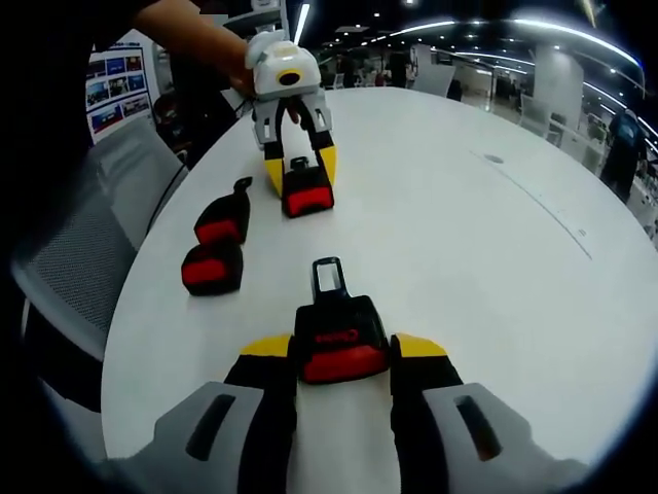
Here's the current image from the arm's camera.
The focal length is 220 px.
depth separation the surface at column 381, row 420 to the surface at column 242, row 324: 6 cm
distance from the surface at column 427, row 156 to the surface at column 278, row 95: 28 cm
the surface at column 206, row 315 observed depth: 16 cm
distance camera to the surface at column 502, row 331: 13 cm
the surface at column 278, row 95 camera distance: 20 cm
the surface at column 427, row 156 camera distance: 35 cm
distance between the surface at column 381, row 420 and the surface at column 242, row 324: 12 cm
